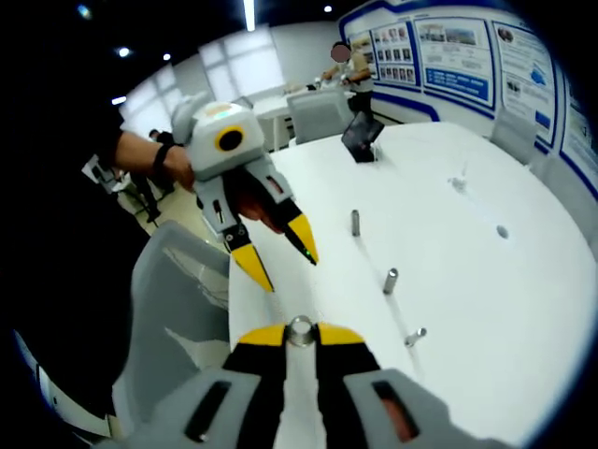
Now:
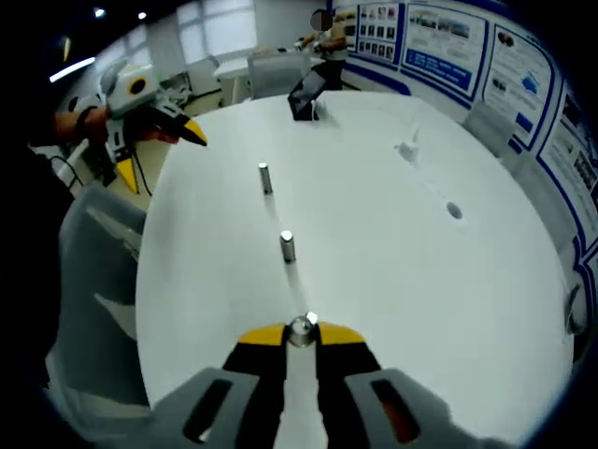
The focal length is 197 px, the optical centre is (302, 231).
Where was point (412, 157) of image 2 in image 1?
[464, 189]
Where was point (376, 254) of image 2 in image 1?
[451, 279]
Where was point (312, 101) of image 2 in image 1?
[371, 144]
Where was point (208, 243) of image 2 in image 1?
[310, 283]
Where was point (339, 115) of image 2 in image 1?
[393, 153]
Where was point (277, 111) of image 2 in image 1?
[336, 155]
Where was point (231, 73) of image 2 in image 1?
[268, 113]
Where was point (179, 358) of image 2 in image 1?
[287, 389]
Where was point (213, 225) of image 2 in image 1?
[311, 267]
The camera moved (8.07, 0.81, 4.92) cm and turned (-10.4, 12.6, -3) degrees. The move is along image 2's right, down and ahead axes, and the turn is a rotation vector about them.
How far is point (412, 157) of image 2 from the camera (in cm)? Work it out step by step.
Same point in image 1: (464, 189)
Lens distortion: too large to triangulate
Depth ≈ 36.9 cm
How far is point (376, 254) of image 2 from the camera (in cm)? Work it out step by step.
Same point in image 1: (451, 279)
Lens distortion: too large to triangulate
Depth ≈ 25.8 cm
